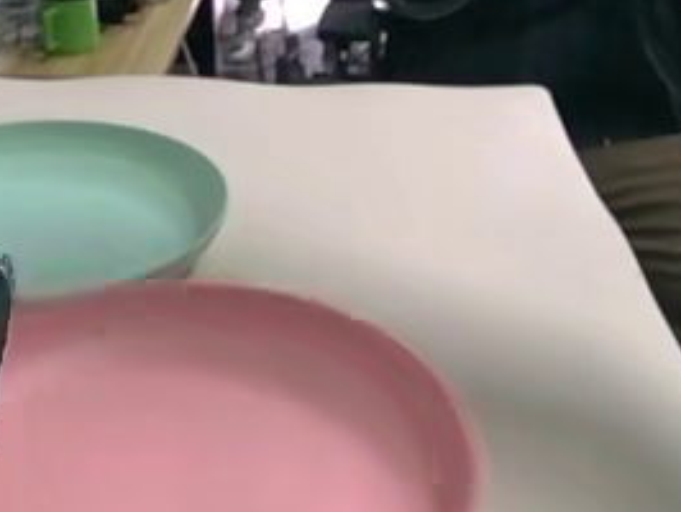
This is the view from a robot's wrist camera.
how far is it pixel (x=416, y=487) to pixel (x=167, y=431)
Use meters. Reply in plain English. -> 0.092 metres or so.
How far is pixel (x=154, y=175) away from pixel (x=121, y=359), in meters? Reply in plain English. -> Roughly 0.161 metres.
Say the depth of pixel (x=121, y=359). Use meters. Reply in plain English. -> That's 0.407 metres.
